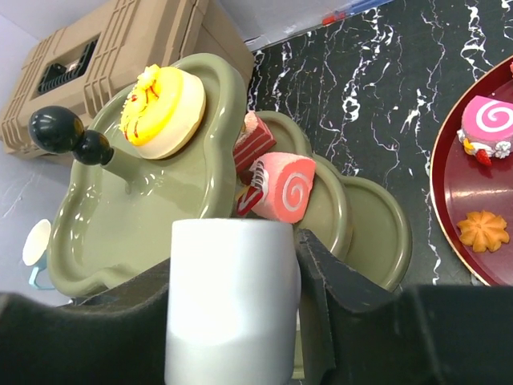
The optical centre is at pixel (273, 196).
- Relative to the camera, where is the black knob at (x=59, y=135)? Axes are x right, y down, z forward; units are cm.
= (-12.8, -3.6, 20.5)
